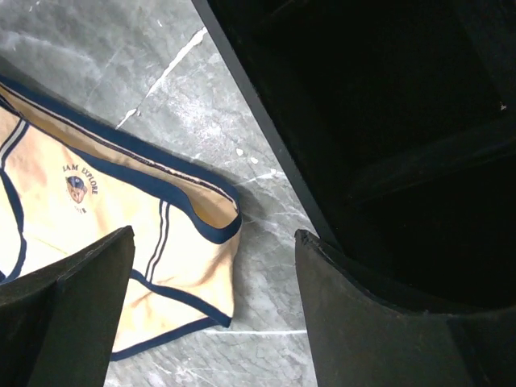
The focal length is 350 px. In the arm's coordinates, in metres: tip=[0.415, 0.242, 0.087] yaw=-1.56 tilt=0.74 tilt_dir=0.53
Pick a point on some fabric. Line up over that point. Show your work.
Fabric: at (61, 181)
Going straight down, the gripper lands at: (267, 194)
Offset right in the image ≈ -0.175 m
Offset up in the image ≈ -0.006 m (as if seen from straight overhead; perspective puts the point's pixel above the landing spot)
Image right, in the arm's axes = (cos(yaw), sin(yaw)) = (cos(-1.56), sin(-1.56)) = (0.011, -1.000)
Image up, in the arm's axes = (-sin(yaw), cos(yaw)) = (1.000, 0.011)
Move = offset right × image right + offset up × image up = -0.175 × (0.011, -1.000) + (-0.006) × (1.000, 0.011) = (-0.008, 0.175) m
Target = tip + move = (0.415, 0.242) + (-0.008, 0.175) = (0.407, 0.417) m
Length of the move = √((-0.008)² + 0.175²) = 0.175 m
Already lined up (within 0.02 m)? 0.175 ≥ 0.02, so no
